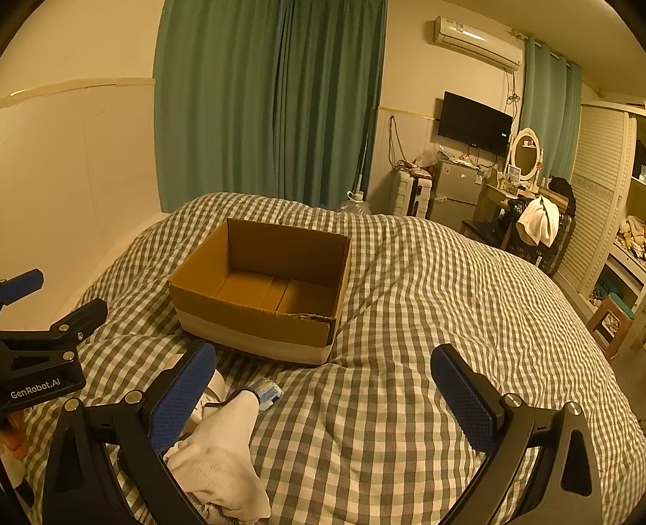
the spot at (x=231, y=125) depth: 1.41 metres.
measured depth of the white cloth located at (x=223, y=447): 0.14 metres.
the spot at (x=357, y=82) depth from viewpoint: 1.92 metres.
